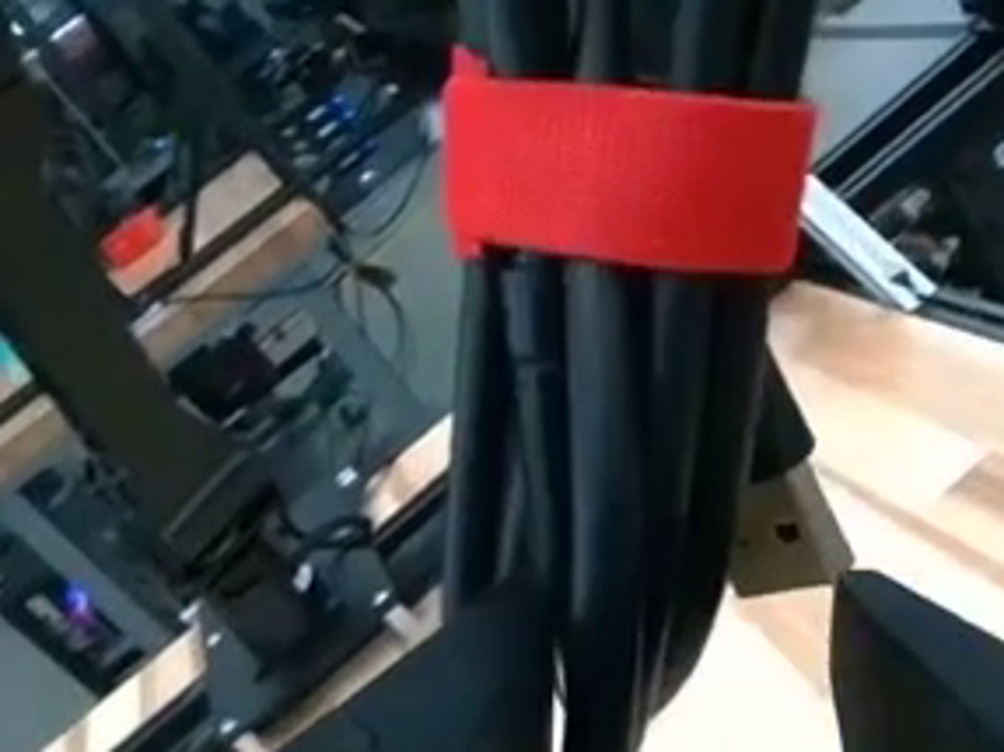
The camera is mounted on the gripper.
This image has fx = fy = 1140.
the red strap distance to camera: 0.084 m
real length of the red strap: 0.029 m
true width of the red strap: 0.013 m
